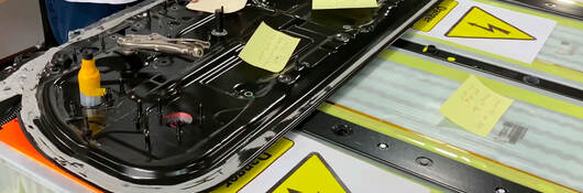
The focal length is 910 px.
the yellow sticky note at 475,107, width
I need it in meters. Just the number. 0.07
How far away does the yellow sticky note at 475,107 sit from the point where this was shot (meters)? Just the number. 1.25
